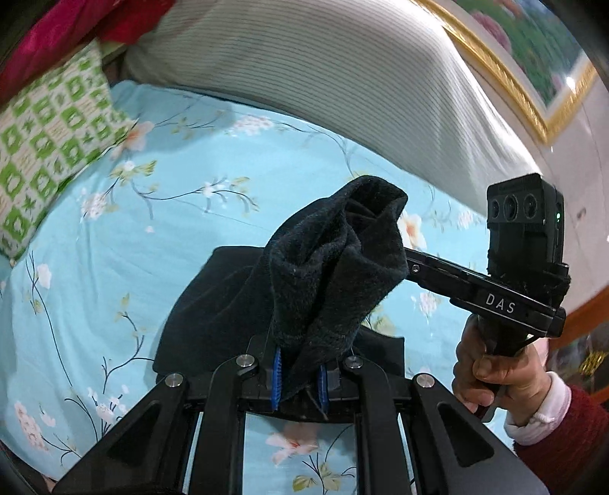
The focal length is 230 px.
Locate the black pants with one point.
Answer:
(335,274)

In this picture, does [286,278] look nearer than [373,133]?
Yes

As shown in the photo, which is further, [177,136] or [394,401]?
[177,136]

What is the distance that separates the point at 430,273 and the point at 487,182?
2.110 ft

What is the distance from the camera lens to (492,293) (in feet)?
0.291

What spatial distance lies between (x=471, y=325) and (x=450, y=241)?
1.402 feet

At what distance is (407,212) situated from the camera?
46.7 cm

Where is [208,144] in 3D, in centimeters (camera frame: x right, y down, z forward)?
(-16.0, -19.5, 35.6)

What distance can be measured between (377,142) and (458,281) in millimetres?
458

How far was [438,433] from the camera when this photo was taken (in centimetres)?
4.2

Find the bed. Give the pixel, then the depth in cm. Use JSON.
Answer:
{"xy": [190, 213], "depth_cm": 30.3}

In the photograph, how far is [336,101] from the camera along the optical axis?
0.399m

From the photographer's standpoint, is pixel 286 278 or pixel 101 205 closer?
pixel 286 278

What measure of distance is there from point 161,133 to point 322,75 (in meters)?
0.323

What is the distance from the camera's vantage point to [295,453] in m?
0.198

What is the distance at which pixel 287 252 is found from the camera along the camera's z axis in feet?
0.252

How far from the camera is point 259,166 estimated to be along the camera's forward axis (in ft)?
1.225

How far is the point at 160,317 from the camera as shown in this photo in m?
0.229

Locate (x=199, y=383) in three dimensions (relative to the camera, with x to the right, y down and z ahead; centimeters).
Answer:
(-3.6, 4.5, 6.9)
